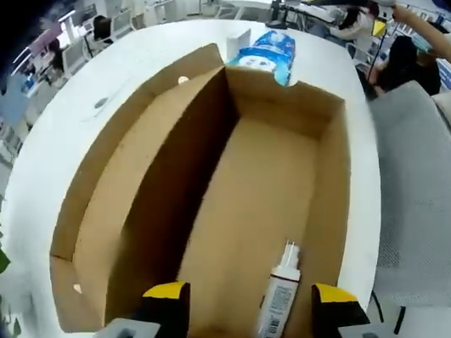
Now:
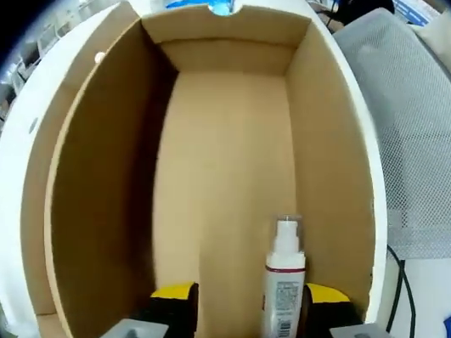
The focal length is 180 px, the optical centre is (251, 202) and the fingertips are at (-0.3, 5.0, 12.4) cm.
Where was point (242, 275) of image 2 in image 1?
[251, 279]
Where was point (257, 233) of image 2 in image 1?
[270, 252]
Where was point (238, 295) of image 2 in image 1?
[243, 293]
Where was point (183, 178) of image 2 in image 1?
[227, 201]
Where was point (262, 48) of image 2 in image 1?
[305, 115]
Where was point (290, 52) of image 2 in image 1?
[325, 122]
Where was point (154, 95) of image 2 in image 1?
[217, 129]
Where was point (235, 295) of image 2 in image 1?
[241, 294]
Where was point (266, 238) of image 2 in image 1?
[275, 256]
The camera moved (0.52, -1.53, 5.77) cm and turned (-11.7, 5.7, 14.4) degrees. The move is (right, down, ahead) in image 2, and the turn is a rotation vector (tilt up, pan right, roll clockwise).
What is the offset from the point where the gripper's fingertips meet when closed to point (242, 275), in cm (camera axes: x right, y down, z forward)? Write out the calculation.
Match in image 1: (251, 279)
Lens distortion: small
Corrected for the turn = (251, 279) rotated by (11.7, -5.7, -14.4) degrees = (247, 239)
Parallax in y = 239 − 275 = -36 px
Pixels from centre = 239 − 202 = 37 px
Depth = (focal length × move down − pixels from centre × move ahead) ÷ parallax = (180 × (-1.53) − 37 × 5.77) ÷ (-36) = (-275.4 − 213.49) ÷ (-36) = -488.89 ÷ (-36) = 13.6 cm
Right of the camera ≈ -0.7 cm
Down from the camera ≈ 5.9 cm
From the fingertips = (right, down, depth) − fingertips = (-0.7, 5.9, 13.6) − (-0.3, 5.0, 12.4) = (-0.4, 0.9, 1.2) cm
Would the fingertips close on that exact spot? maybe
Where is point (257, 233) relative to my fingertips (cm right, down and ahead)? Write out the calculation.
Match in image 1: (270, 252)
Lens distortion: too large to triangulate
Estimated depth ≈ 14.5 cm
Right of the camera = (x − centre x) × depth ÷ focal length = (257 − 251) × 14.5 ÷ 180 = 0.5 cm
Down from the camera = (y − centre y) × depth ÷ focal length = (233 − 202) × 14.5 ÷ 180 = 2.5 cm
From the fingertips = (right, down, depth) − fingertips = (0.5, 2.5, 14.5) − (-0.3, 5.0, 12.4) = (0.8, -2.5, 2.1) cm
Would the fingertips close on that exact spot? no
